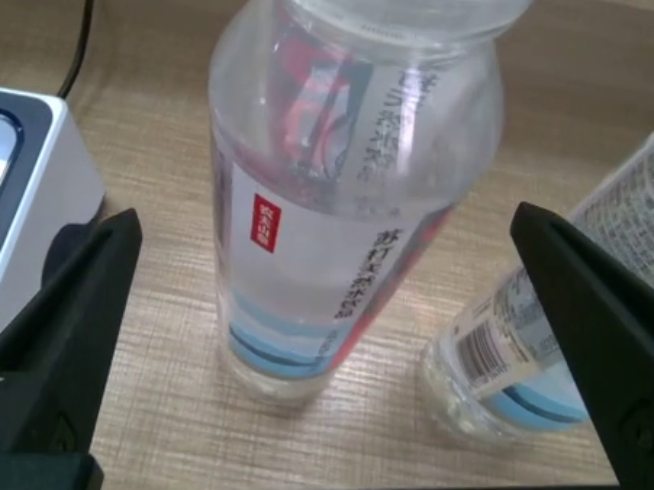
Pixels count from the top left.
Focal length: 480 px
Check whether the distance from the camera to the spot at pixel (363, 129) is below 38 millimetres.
No.
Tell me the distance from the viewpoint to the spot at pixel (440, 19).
Approx. 70 millimetres.
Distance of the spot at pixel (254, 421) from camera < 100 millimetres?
No.
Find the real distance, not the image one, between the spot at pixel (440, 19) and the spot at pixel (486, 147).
Approx. 29 millimetres.
